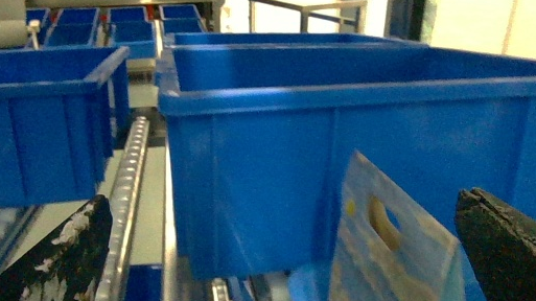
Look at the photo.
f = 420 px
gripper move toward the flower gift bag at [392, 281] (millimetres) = right 70; down 124; forward 73
